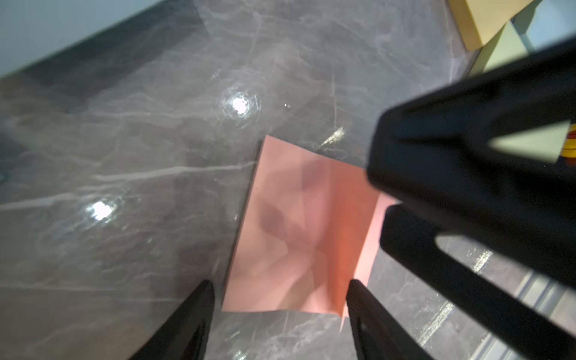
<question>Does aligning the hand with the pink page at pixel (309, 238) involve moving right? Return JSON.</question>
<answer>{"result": true}</answer>
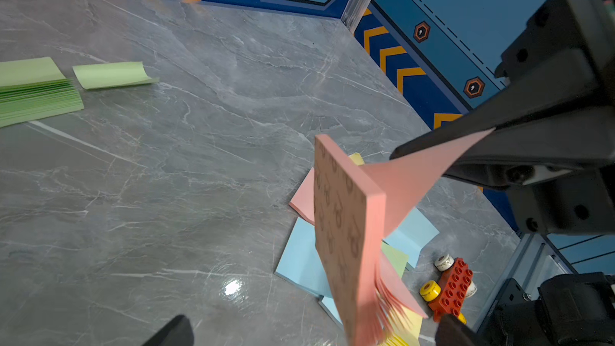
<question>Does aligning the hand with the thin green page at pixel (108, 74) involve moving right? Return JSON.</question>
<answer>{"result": false}</answer>
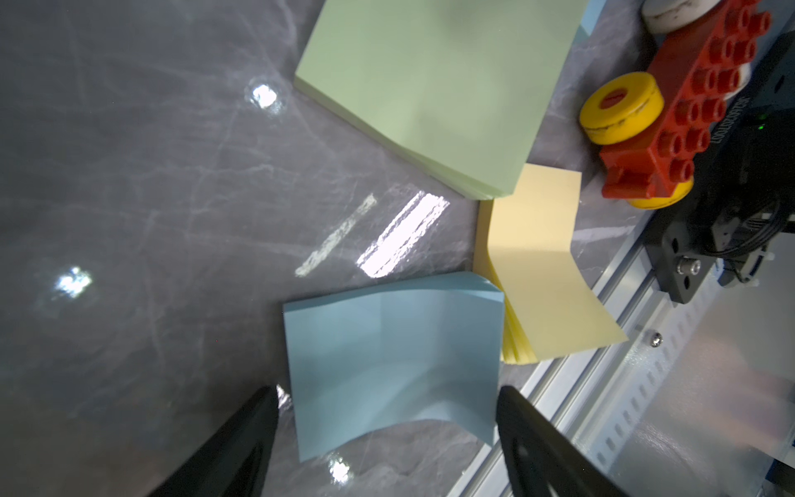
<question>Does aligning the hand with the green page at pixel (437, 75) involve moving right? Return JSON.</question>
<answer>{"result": true}</answer>
